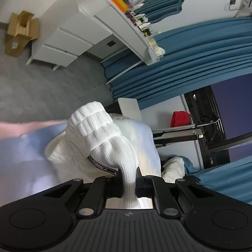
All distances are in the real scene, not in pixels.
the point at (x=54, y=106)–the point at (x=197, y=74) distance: 5.3 ft
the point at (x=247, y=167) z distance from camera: 4.0 ft
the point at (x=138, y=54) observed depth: 4.4 ft
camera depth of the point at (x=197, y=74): 5.1 ft
